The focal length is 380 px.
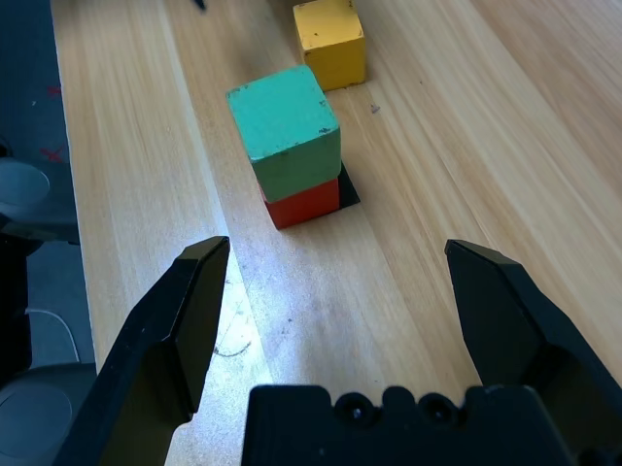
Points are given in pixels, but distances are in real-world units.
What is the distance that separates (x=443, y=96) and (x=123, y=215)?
22.3 cm

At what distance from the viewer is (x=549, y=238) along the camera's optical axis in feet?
0.678

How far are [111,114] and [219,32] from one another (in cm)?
10.5

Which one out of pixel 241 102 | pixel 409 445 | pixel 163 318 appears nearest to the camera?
pixel 409 445

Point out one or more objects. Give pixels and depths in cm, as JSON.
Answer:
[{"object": "red cube", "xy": [303, 204], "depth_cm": 21.1}, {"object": "matte green cube", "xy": [287, 131], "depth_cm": 16.6}]

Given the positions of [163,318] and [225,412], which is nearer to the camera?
[163,318]

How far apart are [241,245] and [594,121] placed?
22.7 cm

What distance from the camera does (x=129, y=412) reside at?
2.70 inches

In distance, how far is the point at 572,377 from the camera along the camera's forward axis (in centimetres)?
7.5

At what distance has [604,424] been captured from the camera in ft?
0.224

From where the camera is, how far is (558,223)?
209 millimetres

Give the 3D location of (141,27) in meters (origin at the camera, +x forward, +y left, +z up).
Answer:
(0.314, 0.135, 0.169)

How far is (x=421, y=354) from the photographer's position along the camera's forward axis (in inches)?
7.56

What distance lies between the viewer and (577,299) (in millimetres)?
192

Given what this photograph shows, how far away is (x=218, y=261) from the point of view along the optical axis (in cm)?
11.3

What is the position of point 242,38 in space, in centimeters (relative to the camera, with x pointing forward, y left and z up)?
(29.6, 4.9, 15.1)

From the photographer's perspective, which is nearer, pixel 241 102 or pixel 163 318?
pixel 163 318
